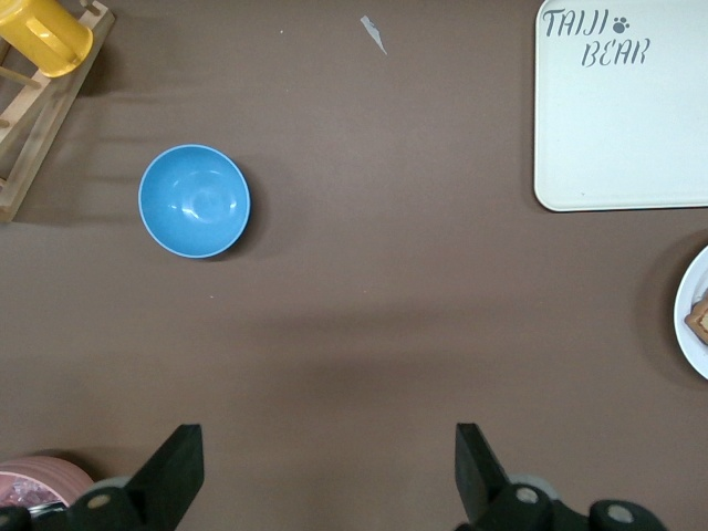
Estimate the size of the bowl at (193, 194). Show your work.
Physical size ≈ 13.5 cm
Opposite edges: (168, 150), (219, 252)
Size in pixels = sqrt((219 - 168)^2 + (252 - 150)^2) = 114 px
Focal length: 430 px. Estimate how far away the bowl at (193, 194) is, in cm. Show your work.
Distance from the camera = focal length * physical size / size in pixels = 430 * 13.5 / 114 = 50.9 cm
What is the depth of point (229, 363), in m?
0.58
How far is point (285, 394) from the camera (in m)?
0.58
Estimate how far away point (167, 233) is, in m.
0.53
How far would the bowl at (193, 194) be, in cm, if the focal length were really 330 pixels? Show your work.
Distance from the camera = focal length * physical size / size in pixels = 330 * 13.5 / 114 = 39.1 cm
